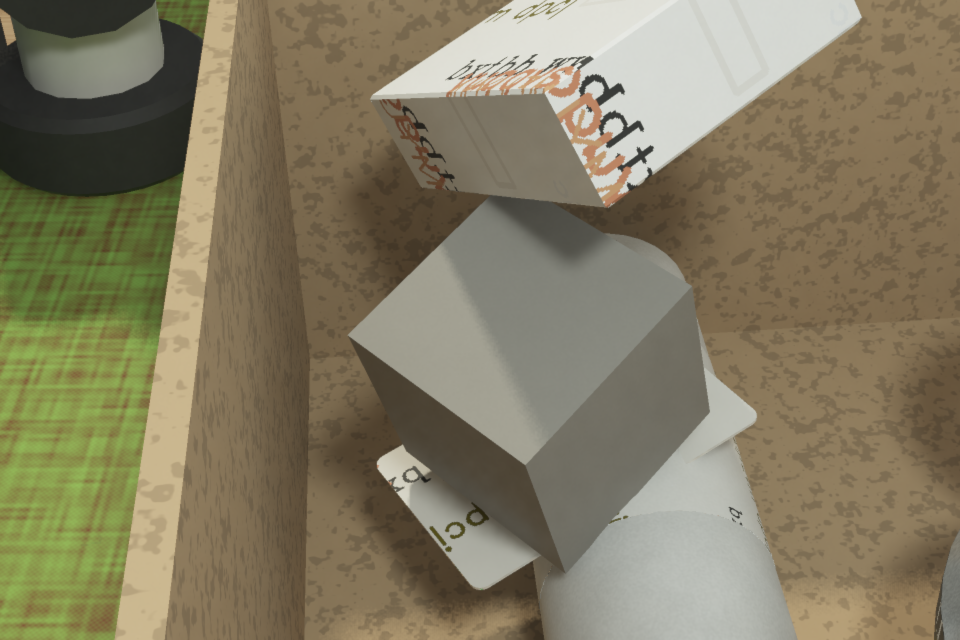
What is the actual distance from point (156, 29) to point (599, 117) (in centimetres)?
32.9

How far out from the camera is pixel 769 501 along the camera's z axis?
0.430m

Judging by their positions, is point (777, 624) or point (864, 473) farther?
point (864, 473)

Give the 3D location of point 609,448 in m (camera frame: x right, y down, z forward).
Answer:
(0.029, 0.029, 0.325)

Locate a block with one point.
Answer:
(538,370)

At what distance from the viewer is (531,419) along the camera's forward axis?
30.4 centimetres

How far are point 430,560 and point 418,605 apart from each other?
17 millimetres

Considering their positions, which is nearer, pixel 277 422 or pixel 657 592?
pixel 657 592

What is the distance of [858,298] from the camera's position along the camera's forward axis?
1.598 ft

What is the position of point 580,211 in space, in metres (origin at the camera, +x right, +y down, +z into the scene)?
(0.032, -0.034, 0.456)

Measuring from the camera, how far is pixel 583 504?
0.330m

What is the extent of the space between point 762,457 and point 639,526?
0.113 metres

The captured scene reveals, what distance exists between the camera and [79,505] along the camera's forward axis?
0.437m

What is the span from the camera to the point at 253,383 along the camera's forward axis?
1.003 feet

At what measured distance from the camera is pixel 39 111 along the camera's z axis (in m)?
0.552

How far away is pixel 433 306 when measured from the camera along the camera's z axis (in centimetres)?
32.6

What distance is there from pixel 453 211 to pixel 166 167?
0.545 ft

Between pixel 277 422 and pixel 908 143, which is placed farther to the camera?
pixel 908 143
